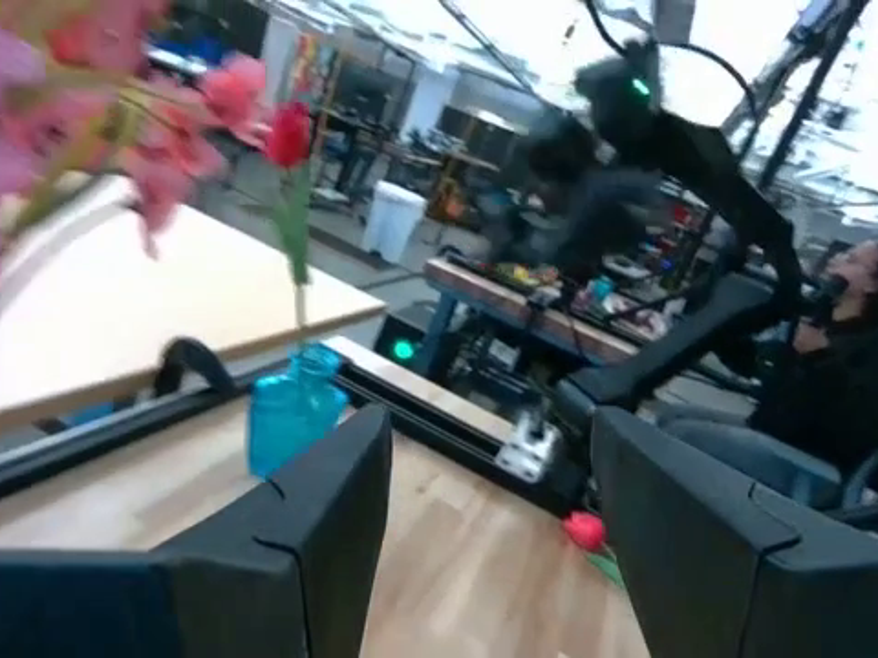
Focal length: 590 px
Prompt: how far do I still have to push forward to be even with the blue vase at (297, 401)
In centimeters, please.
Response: Something like 37.9 cm.

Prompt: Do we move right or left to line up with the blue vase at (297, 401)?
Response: Left, judging by the image.

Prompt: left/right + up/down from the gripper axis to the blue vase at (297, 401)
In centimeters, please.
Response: Move 14.3 cm to the left and 18.2 cm down.

